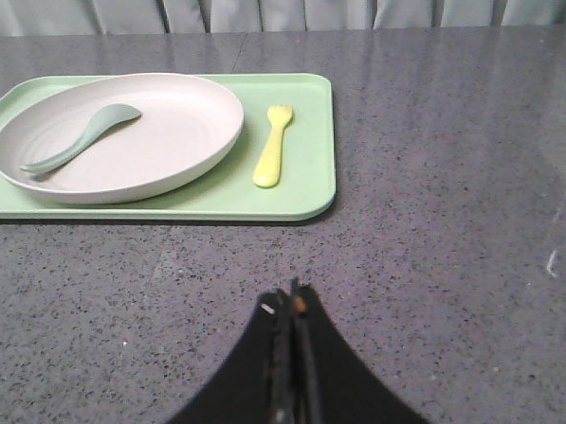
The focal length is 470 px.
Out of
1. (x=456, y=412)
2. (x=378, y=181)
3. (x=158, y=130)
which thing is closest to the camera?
(x=456, y=412)

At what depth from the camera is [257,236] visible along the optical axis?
13.84 inches

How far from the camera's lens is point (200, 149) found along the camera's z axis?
44.9 centimetres

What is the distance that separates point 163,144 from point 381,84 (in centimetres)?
26.8

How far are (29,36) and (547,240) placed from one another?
2.605ft

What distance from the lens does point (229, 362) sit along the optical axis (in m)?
0.082

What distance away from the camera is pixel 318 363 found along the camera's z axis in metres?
0.081

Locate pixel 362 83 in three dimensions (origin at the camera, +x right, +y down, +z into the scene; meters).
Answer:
(0.095, -0.154, 0.558)

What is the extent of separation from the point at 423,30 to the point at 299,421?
0.712 meters

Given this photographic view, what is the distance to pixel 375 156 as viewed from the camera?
431 millimetres

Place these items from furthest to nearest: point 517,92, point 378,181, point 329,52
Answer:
point 329,52 → point 517,92 → point 378,181

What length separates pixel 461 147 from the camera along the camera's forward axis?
1.432 feet

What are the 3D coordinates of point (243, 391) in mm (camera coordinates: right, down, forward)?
(-6, 28, 73)

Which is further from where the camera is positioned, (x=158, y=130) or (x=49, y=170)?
(x=158, y=130)

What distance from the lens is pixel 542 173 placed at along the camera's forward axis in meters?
0.399

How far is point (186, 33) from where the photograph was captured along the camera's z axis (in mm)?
736

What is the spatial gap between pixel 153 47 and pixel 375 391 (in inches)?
27.79

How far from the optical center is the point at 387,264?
323 mm

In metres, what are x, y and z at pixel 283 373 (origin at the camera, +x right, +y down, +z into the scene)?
(0.000, 0.029, 0.084)

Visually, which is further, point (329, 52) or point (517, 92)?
point (329, 52)

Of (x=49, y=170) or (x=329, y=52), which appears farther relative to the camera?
(x=329, y=52)

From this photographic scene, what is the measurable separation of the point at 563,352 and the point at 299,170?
0.235 meters

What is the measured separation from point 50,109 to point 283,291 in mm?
337
